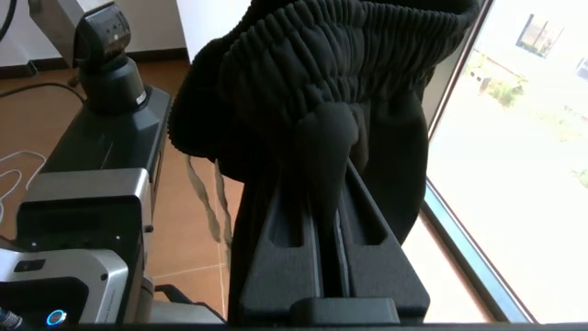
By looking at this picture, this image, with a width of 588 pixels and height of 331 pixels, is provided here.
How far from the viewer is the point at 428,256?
1182mm

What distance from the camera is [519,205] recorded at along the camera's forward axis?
1067 mm

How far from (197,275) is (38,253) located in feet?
2.89

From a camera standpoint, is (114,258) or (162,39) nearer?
(114,258)

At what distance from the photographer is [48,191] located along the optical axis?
37.2 centimetres

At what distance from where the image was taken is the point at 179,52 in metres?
2.31

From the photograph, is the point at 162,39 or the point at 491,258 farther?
the point at 162,39

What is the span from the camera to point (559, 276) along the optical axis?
0.98m

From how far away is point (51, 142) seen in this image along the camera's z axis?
1609 mm

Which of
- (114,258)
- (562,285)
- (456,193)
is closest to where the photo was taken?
(114,258)

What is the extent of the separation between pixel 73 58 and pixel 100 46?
2.10 inches

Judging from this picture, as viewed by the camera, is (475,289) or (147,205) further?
(475,289)

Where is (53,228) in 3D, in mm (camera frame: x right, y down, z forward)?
(-292, 75, 358)

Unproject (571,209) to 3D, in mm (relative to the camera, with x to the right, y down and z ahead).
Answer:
(864, 128, 902)

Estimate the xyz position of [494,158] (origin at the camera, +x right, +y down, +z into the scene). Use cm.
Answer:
(77.4, -3.4, 112.1)

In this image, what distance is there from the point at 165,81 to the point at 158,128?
1804mm

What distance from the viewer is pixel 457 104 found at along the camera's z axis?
48.39 inches

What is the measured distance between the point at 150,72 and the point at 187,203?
51.31 inches

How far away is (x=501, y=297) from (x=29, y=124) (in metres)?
2.49

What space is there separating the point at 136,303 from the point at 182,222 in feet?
3.28

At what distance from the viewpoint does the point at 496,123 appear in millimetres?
1080

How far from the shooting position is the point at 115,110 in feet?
1.52

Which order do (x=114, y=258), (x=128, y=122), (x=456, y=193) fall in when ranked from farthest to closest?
(x=456, y=193), (x=128, y=122), (x=114, y=258)
